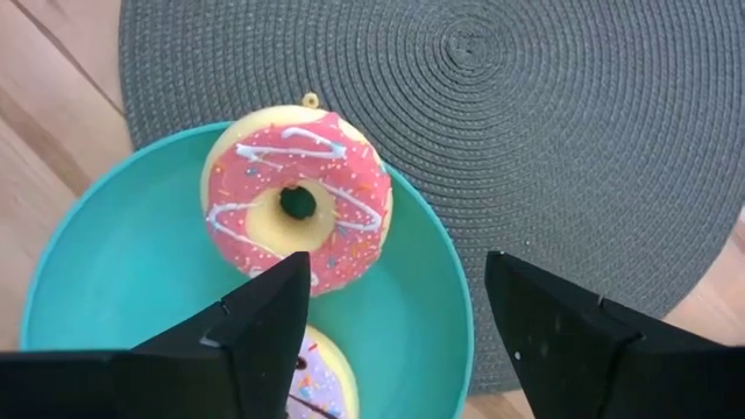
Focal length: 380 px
Horizontally, the lilac donut at pixel 320,373 is offset from the gripper to the left.
Horizontally, the teal plate at pixel 94,290 is offset from the gripper to the left.
Horizontally, the pink donut at pixel 296,199 is offset from the gripper to the left.
Aiming the end effector at the teal plate at pixel 94,290 requires, in the camera image, a move down.
Looking down the gripper's axis, the fingertips are behind the pink donut at pixel 296,199 by 65mm.
